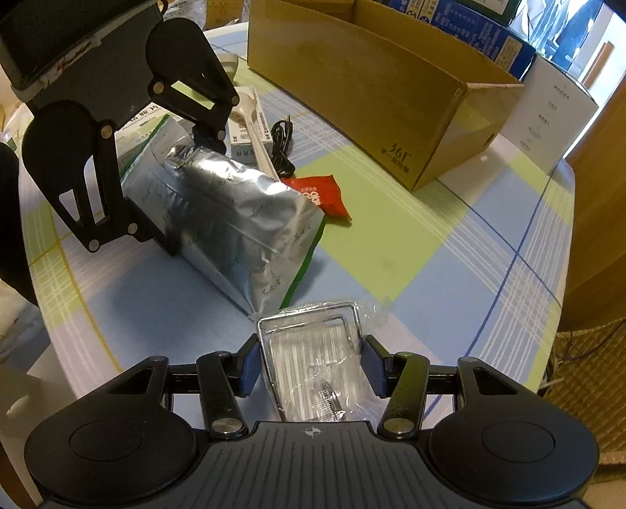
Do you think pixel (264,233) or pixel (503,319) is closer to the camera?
pixel (264,233)
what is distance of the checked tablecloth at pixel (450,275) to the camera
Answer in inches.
9.4
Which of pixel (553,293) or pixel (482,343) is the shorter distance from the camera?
pixel (482,343)
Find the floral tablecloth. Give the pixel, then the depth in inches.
Can't see any floral tablecloth.
